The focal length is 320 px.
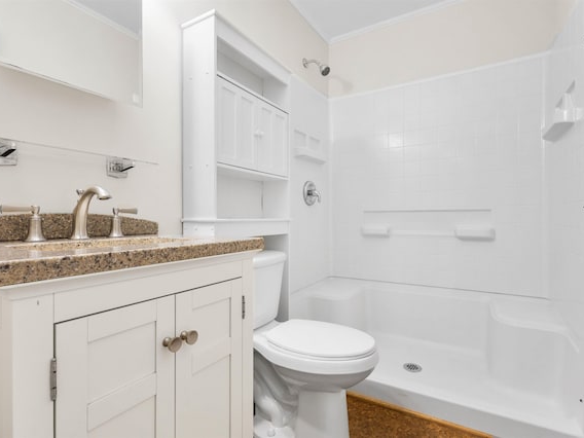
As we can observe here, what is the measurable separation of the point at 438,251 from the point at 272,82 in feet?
5.34

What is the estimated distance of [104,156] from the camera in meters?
1.18

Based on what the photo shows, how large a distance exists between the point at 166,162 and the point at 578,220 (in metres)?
1.86

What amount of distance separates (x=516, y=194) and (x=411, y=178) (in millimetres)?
672

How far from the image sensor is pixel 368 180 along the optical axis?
2.57 meters

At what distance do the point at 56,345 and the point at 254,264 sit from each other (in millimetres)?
943

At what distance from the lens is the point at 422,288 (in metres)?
2.31

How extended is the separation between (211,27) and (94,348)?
4.44 feet

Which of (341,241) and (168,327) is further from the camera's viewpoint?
(341,241)

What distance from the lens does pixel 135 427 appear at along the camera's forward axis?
0.68 meters

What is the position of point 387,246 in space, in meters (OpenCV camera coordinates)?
(0.74, 0.21, 2.47)

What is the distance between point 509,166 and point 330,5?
1681 mm

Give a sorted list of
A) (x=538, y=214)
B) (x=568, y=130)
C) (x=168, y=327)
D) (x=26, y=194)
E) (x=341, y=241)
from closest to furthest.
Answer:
1. (x=168, y=327)
2. (x=26, y=194)
3. (x=568, y=130)
4. (x=538, y=214)
5. (x=341, y=241)

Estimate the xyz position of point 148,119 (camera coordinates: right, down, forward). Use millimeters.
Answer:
(-604, -419, 1360)

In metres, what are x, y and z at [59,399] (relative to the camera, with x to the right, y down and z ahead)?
(-0.40, 0.31, 0.56)

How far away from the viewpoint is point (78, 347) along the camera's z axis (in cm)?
58

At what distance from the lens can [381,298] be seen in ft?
7.78

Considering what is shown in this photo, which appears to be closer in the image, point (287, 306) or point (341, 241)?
point (287, 306)

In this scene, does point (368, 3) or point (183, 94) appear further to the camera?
point (368, 3)

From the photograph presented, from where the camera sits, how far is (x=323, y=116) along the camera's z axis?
266 centimetres

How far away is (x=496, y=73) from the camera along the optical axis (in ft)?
6.98

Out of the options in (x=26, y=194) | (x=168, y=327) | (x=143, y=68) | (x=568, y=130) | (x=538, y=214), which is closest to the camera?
(x=168, y=327)

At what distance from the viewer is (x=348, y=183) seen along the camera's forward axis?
2.67 meters
